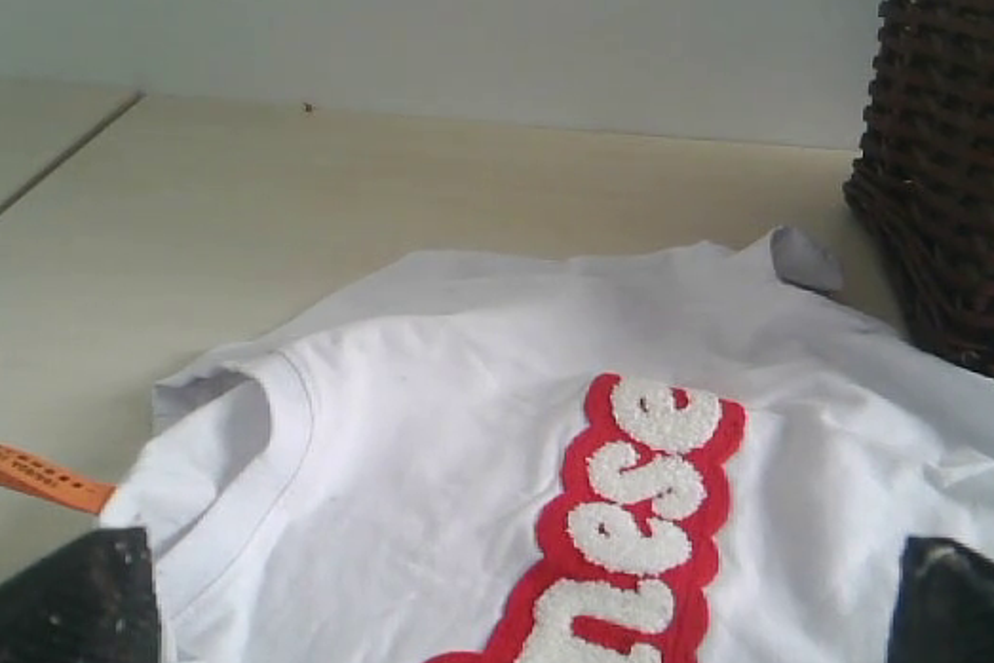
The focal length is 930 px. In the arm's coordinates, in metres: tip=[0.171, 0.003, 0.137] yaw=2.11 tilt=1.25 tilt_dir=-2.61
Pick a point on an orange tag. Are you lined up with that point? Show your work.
Orange tag: pixel (25, 473)
Going straight down, the gripper lands: below the image
Error right in the image ≈ -0.166 m
Error up in the image ≈ 0.148 m
Image right, in the arm's axes = (cos(yaw), sin(yaw)) = (cos(2.11), sin(2.11)) = (-0.513, 0.858)
Image up, in the arm's axes = (-sin(yaw), cos(yaw)) = (-0.858, -0.513)
Move = error right × image right + error up × image up = -0.166 × (-0.513, 0.858) + 0.148 × (-0.858, -0.513) = (-0.042, -0.218) m
New position = tip + move = (0.171, 0.003) + (-0.042, -0.218) = (0.129, -0.215) m
Distance to move = √((-0.042)² + (-0.218)²) = 0.222 m
Lined up (within 0.02 m)? 0.222 ≥ 0.02, so no
